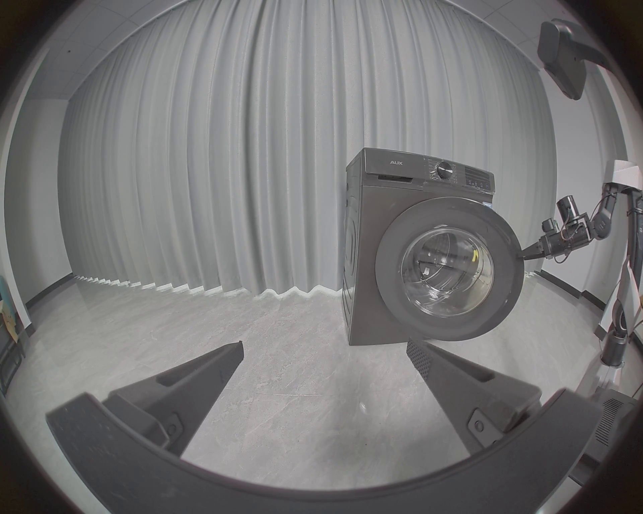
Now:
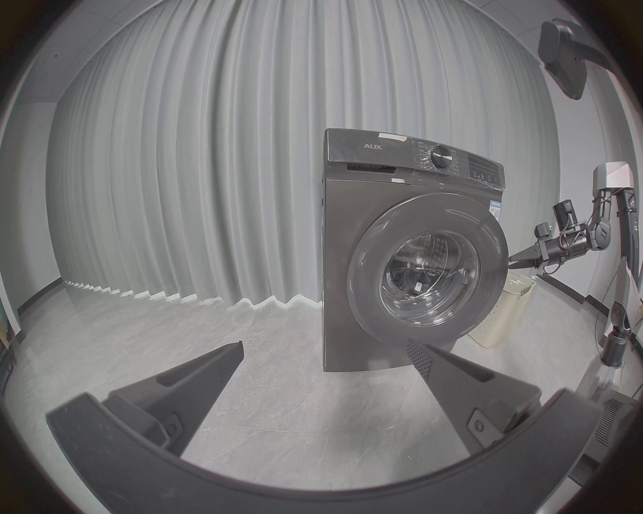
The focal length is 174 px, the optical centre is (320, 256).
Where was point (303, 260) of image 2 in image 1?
[325, 253]
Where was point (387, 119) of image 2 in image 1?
[398, 130]
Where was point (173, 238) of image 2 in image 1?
[203, 232]
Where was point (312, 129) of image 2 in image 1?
[337, 137]
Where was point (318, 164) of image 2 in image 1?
[341, 169]
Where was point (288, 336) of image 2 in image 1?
[314, 319]
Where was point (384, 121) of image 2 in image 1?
[396, 132]
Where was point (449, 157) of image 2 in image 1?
[450, 170]
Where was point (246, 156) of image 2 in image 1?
[277, 160]
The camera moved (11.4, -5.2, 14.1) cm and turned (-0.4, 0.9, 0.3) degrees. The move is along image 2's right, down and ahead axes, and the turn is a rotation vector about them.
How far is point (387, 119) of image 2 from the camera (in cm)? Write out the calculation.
In image 1: (398, 130)
Lens distortion: too large to triangulate
Depth by eye ~ 72.1 cm
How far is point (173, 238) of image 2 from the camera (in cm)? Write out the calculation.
In image 1: (203, 232)
Lens distortion: too large to triangulate
Depth by eye ~ 91.0 cm
